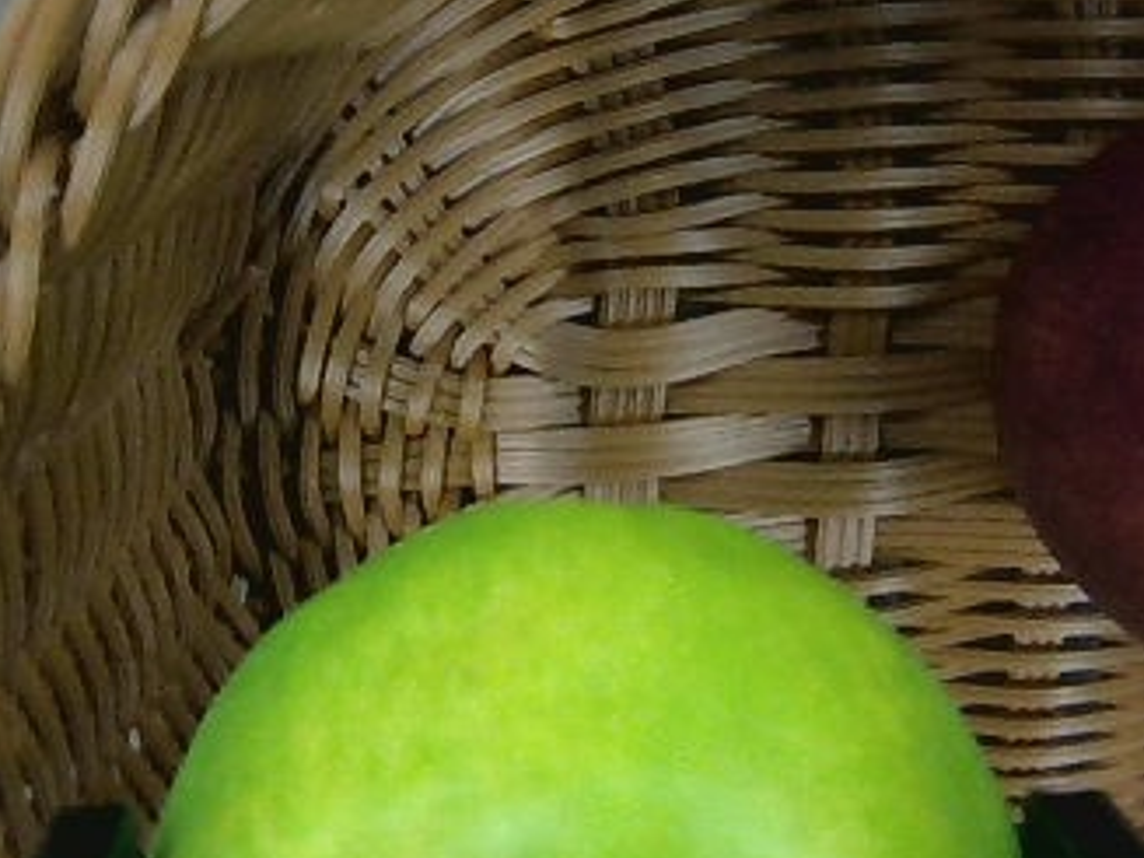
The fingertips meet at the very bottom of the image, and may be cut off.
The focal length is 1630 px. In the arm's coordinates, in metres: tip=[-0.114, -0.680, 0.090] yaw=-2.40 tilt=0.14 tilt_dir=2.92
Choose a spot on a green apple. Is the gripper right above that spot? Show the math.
Green apple: pixel (547, 723)
Where the gripper would land: (485, 527)
Offset right in the image ≈ -0.005 m (measured parallel to the ground, though from here the point appears right of the landing spot)
Offset up in the image ≈ 0.028 m (measured parallel to the ground, though from here the point appears below the landing spot)
Image right, in the arm's axes = (cos(yaw), sin(yaw)) = (cos(-2.40), sin(-2.40)) = (-0.737, -0.675)
Image up, in the arm's axes = (-sin(yaw), cos(yaw)) = (0.675, -0.737)
Move = offset right * image right + offset up * image up = -0.005 * (-0.737, -0.675) + 0.028 * (0.675, -0.737) = (0.023, -0.017) m
New position = tip + move = (-0.114, -0.680) + (0.023, -0.017) = (-0.091, -0.697) m
Length of the move = sqrt(0.023^2 + (-0.017)^2) = 0.029 m
Lined up (within 0.02 m)? 0.029 >= 0.02, so no
